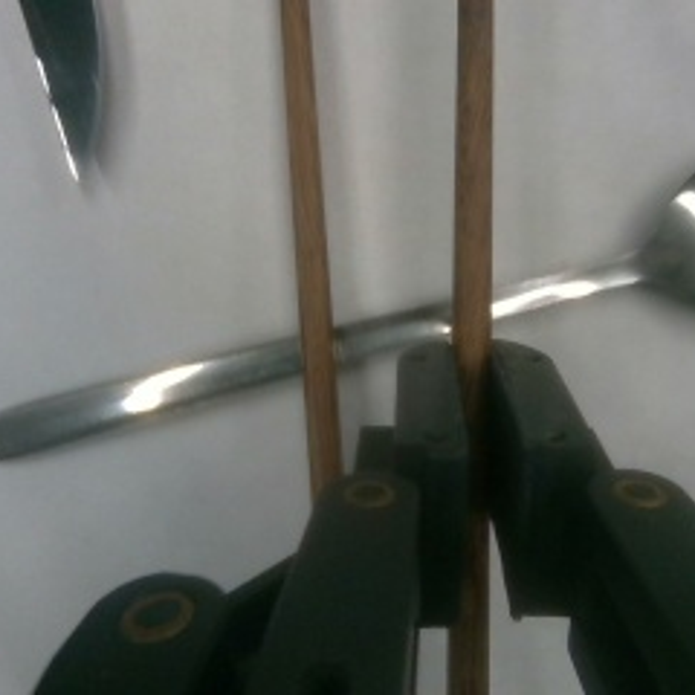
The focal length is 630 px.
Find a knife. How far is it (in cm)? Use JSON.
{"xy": [62, 36], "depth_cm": 12.2}
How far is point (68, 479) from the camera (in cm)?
12.4
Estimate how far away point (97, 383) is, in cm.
12.5
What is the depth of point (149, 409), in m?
0.125
